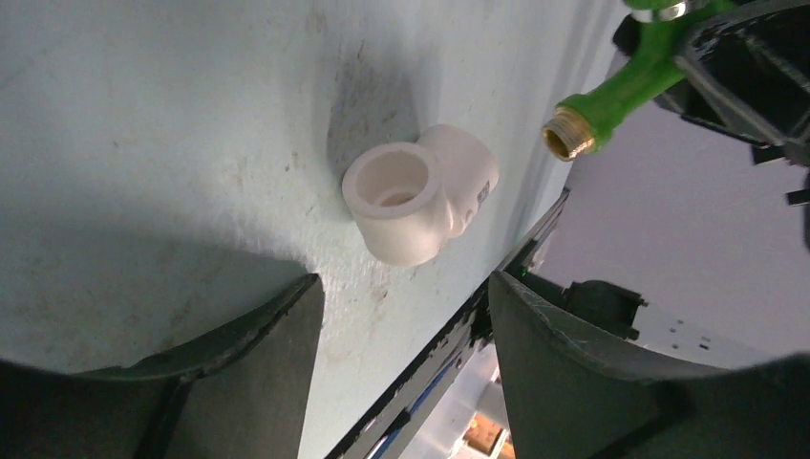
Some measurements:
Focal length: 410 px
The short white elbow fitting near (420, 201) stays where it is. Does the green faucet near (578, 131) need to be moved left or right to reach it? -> left
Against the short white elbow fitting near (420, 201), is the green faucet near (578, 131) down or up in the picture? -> up
